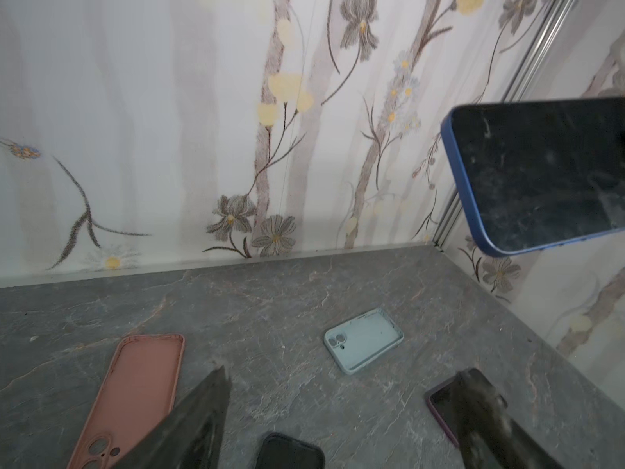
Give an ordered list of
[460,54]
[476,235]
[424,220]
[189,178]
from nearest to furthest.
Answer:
[476,235], [189,178], [460,54], [424,220]

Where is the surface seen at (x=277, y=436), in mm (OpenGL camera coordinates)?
(-39, -224, -319)

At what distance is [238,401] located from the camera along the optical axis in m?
0.344

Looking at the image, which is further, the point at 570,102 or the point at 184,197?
the point at 184,197

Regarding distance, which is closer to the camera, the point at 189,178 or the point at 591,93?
the point at 189,178

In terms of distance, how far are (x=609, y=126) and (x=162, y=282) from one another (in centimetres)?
55.4

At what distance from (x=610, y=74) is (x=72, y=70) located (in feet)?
3.201

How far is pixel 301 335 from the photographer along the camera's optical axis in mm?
440

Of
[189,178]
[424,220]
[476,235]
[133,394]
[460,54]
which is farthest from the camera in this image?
[424,220]

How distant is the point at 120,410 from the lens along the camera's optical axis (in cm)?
31.4

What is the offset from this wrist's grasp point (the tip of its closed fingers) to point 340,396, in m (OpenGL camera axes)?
(0.031, -0.164, -0.277)

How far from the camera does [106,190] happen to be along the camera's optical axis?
43.6 centimetres

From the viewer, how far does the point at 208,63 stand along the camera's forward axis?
40.2 centimetres

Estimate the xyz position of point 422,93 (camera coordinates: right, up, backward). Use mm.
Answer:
(258, 307, -581)

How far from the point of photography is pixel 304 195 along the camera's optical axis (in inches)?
23.26

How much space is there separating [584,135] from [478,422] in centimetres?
14.9

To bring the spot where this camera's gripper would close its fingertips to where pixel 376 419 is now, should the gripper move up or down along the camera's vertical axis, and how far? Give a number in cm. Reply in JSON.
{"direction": "down", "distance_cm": 18.8}

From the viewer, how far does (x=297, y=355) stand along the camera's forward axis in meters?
0.409

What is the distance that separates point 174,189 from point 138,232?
0.095 m

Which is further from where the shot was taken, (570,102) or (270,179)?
(270,179)

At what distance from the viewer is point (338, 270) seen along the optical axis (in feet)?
1.988

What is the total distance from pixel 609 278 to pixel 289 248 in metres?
0.736

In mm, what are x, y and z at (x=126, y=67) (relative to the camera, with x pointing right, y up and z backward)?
(-242, 205, -372)

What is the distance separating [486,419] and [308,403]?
0.338 metres

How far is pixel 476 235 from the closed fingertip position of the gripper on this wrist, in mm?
81

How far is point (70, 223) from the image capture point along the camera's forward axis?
0.440 metres

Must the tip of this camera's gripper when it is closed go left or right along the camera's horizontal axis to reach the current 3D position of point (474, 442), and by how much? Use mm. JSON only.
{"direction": "right", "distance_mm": 39}
